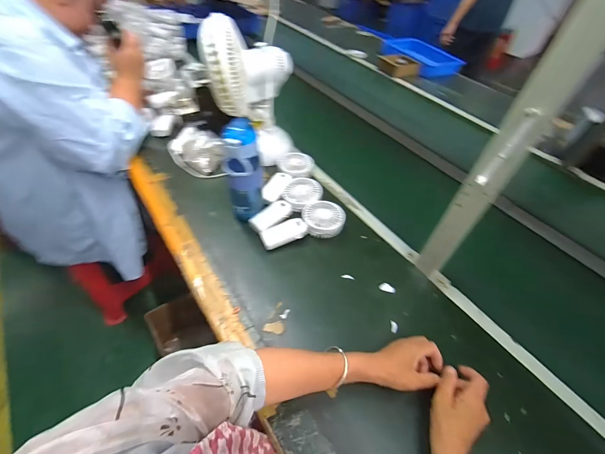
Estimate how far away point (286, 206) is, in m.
0.650
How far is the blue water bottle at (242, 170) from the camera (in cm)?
60.4
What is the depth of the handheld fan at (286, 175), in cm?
74.3
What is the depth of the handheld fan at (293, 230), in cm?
64.6
